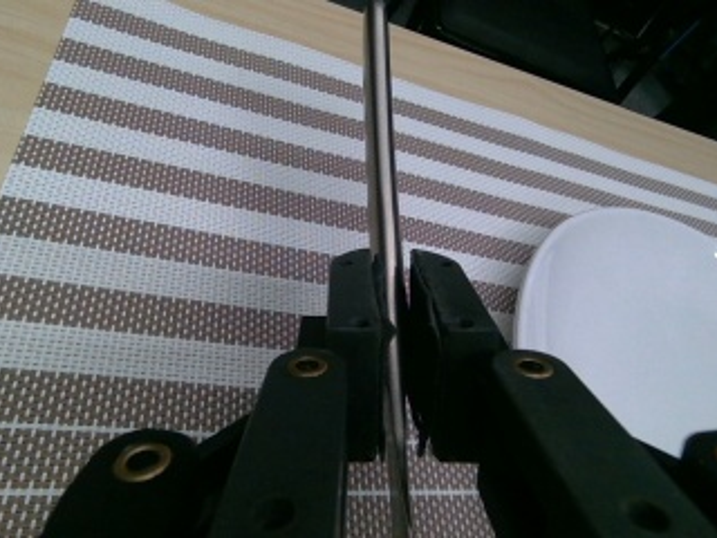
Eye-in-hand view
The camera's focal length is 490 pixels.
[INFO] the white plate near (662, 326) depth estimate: 19.5 centimetres
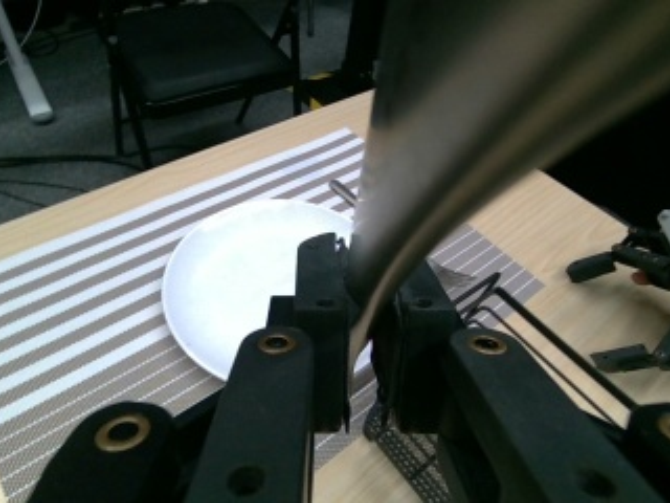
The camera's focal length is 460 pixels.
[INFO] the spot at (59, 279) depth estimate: 38.2 centimetres
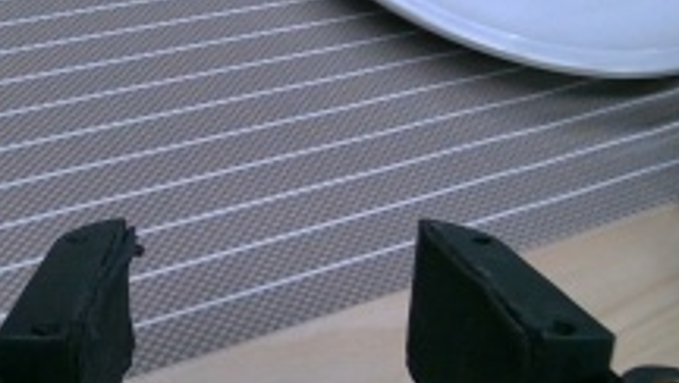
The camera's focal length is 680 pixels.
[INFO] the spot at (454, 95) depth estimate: 23.5 centimetres
